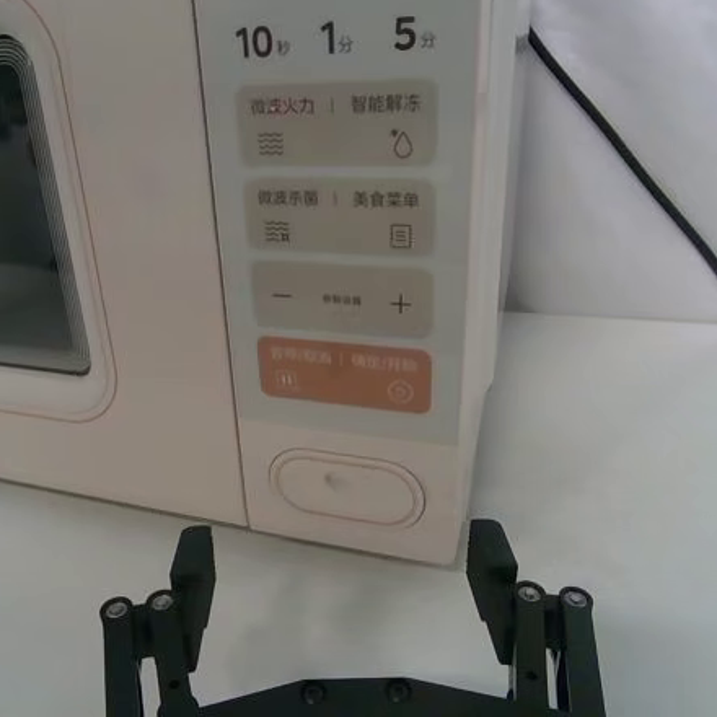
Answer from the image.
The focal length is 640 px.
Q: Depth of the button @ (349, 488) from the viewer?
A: 22.6cm
